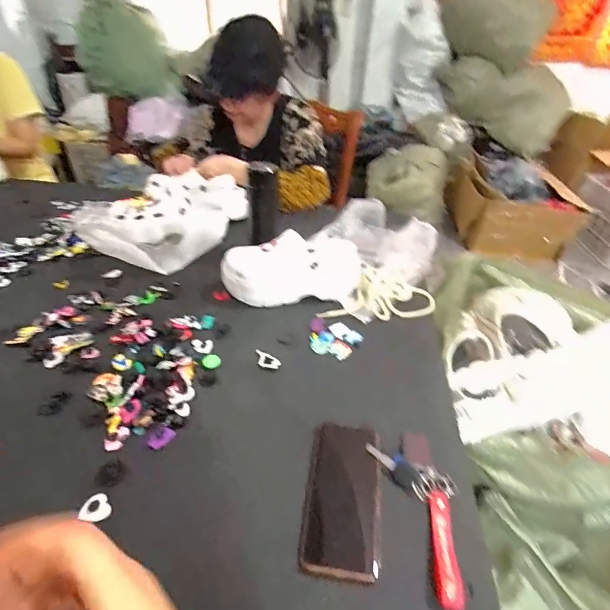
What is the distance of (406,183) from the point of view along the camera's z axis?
248.6 centimetres

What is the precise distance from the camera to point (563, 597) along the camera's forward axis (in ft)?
1.709

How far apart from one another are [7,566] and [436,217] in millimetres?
2766

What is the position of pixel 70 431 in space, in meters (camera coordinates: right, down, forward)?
(-0.303, 0.164, 0.477)

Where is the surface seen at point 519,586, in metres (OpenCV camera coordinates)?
(0.310, 0.406, 0.533)

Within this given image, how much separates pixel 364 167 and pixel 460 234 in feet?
2.730

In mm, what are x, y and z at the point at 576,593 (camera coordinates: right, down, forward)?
(396, 421, 538)

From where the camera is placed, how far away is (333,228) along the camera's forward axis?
0.871 metres

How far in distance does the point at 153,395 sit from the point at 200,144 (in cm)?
91.0

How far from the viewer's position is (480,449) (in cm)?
54.8

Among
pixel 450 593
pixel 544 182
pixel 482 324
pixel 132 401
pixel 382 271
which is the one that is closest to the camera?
pixel 450 593

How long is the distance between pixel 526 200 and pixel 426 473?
2.392 m

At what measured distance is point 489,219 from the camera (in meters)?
2.358

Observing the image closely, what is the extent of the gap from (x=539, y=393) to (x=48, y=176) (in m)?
1.662

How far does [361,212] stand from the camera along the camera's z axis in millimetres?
953

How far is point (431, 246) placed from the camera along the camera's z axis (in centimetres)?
84.5

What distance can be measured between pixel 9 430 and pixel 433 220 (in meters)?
2.602

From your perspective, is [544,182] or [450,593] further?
[544,182]

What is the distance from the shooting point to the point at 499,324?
2.005 feet

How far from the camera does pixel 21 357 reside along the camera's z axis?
564 millimetres

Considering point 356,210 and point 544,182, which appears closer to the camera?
point 356,210

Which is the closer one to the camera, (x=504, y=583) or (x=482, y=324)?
(x=504, y=583)

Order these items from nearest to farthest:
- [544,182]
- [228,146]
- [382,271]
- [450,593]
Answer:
[450,593] → [382,271] → [228,146] → [544,182]
